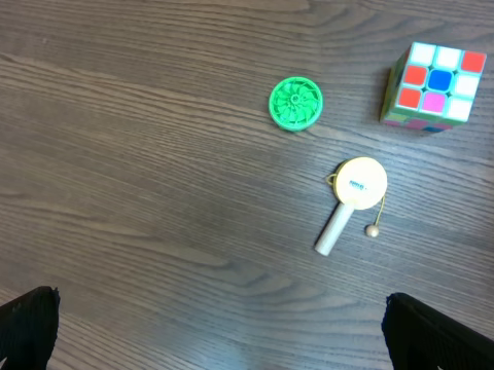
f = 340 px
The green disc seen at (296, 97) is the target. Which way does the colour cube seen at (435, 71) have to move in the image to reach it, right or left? left
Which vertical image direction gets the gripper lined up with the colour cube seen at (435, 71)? up
